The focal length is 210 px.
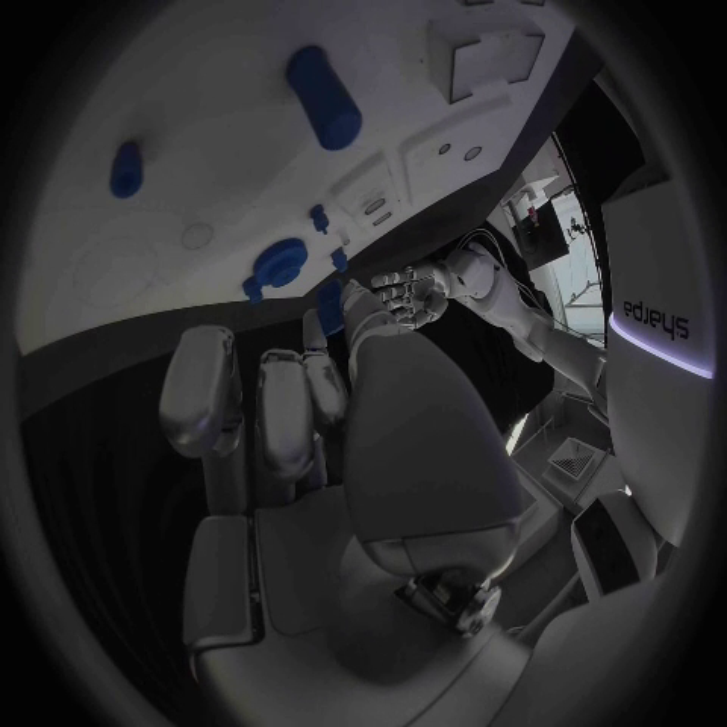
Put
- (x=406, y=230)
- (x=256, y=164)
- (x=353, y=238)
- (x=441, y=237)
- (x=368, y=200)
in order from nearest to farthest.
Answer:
(x=256, y=164), (x=368, y=200), (x=353, y=238), (x=406, y=230), (x=441, y=237)

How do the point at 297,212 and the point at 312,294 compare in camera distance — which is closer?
the point at 297,212

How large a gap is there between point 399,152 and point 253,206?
123 mm

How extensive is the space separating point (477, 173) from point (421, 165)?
136mm

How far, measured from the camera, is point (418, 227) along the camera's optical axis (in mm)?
355

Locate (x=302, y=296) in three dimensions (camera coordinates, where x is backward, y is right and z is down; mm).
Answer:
(-369, -106, -101)

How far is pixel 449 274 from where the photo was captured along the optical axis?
1.228ft

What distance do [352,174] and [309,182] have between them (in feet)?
0.118

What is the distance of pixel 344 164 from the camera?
127 millimetres

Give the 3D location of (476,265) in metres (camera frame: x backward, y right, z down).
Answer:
(-0.330, 0.222, -0.146)

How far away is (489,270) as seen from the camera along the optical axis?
34.0 centimetres

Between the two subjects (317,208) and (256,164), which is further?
(317,208)

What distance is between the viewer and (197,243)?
0.357 feet

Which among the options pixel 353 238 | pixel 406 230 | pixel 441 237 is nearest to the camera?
pixel 353 238

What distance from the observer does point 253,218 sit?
128 mm

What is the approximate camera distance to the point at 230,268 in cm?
16.4

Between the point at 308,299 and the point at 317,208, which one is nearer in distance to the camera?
the point at 317,208

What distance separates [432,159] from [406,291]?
0.716 feet

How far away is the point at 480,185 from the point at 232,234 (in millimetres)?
381

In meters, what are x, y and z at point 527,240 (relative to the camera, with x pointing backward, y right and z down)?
(-1.264, 1.452, -0.841)

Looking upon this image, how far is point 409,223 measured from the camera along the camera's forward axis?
315 mm

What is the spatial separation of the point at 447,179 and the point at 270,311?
1.043 feet

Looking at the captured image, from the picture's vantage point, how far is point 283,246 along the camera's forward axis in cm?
17.8
